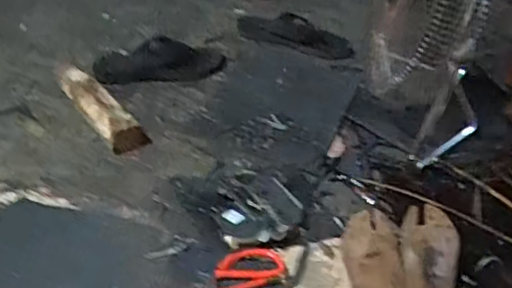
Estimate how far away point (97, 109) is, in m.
1.03
